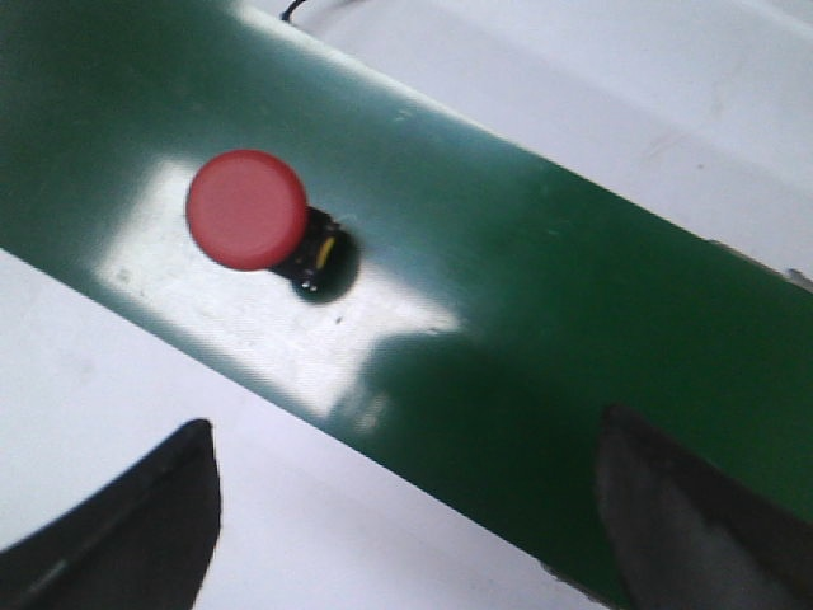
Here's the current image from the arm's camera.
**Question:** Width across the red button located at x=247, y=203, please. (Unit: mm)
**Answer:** 25

